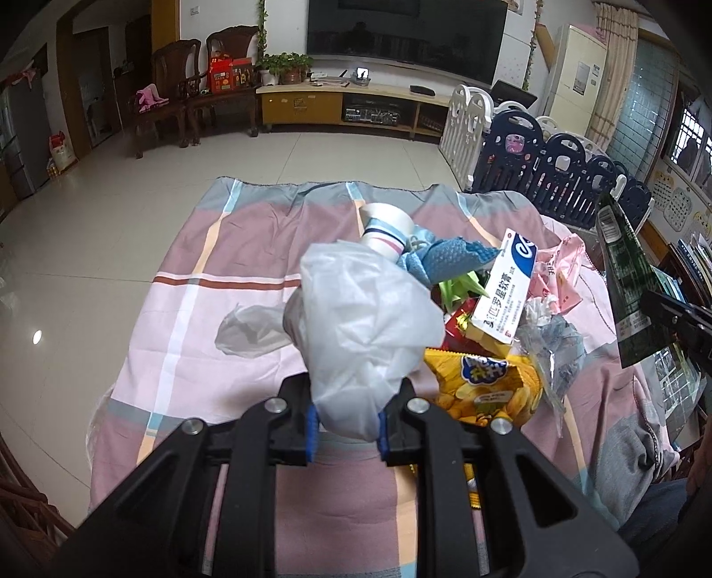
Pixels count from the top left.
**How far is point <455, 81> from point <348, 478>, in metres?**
2.792

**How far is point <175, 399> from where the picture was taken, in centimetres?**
18.9

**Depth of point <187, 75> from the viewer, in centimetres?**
164.7

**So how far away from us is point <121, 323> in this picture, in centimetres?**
74.8

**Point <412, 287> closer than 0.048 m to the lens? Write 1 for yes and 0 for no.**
0

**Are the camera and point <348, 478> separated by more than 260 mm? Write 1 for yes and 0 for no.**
0

